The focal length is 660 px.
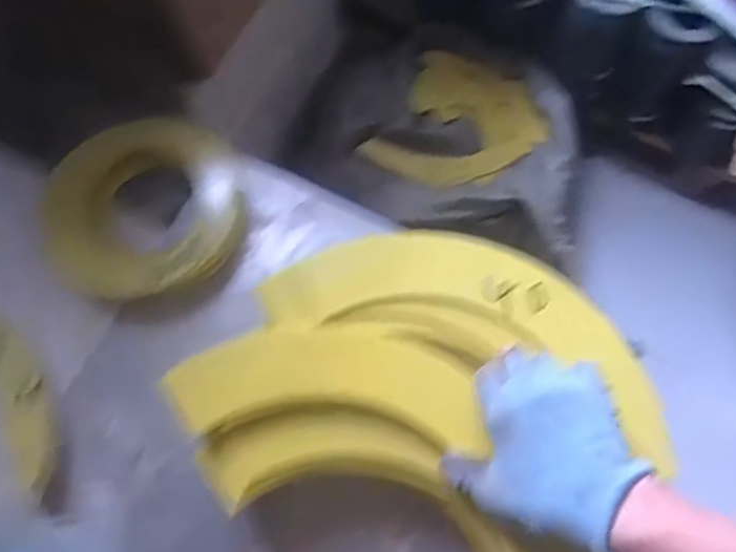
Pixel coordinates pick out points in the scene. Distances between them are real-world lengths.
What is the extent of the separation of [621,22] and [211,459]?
1.13m

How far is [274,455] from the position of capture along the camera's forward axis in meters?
0.50

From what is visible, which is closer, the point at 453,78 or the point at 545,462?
the point at 545,462

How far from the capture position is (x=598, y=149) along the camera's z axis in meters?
1.46

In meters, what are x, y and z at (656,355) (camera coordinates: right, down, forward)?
(0.636, 0.175, 1.410)

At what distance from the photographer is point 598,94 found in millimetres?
1379

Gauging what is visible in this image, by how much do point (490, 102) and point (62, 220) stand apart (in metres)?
0.91

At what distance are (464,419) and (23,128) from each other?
0.53 metres

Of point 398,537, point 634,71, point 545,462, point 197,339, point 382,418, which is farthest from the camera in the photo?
point 634,71

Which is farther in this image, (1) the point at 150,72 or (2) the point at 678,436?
(2) the point at 678,436

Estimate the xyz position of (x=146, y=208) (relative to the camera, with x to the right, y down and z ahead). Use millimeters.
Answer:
(-229, -70, 705)

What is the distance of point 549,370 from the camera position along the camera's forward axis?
42.6 cm

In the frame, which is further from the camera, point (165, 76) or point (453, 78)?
point (453, 78)

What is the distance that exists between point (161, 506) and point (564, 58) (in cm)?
118.2

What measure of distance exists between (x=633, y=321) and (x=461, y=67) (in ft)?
2.22

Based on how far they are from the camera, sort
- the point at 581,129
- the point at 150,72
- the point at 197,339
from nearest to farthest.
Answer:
the point at 197,339, the point at 150,72, the point at 581,129

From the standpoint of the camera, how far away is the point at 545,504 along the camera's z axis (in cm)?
38.6

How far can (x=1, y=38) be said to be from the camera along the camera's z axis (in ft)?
2.20

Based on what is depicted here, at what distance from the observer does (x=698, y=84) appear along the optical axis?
1.19 meters

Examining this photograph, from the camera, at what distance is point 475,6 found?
137.8 cm

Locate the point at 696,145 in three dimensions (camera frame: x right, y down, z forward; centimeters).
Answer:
(65.8, -26.2, 127.6)

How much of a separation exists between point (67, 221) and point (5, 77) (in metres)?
0.19

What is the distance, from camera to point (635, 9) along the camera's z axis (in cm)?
116.5
